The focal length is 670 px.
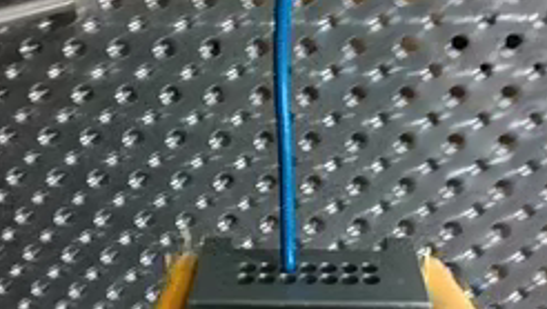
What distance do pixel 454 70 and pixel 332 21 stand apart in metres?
0.052

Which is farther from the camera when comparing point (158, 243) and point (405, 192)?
point (158, 243)

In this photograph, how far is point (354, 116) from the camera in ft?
0.914

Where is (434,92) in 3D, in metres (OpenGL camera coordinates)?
(0.065, 0.025, -0.269)

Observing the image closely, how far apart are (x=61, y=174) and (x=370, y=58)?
6.00 inches

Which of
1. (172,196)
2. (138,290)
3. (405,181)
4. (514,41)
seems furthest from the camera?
(138,290)

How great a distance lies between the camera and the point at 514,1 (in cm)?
25.2

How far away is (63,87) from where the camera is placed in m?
0.300

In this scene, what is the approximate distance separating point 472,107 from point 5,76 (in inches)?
7.95

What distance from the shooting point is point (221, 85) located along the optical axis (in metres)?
0.285

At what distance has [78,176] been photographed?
0.313 metres

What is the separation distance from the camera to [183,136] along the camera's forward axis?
0.299 metres

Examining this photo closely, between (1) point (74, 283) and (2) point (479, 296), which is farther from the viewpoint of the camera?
(1) point (74, 283)

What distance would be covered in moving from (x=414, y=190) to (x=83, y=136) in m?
0.150

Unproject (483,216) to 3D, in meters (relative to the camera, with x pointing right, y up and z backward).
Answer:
(0.090, -0.027, -0.282)

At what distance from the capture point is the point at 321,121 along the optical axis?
0.282 meters

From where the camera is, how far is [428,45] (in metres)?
0.263

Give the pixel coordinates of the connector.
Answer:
(307, 287)
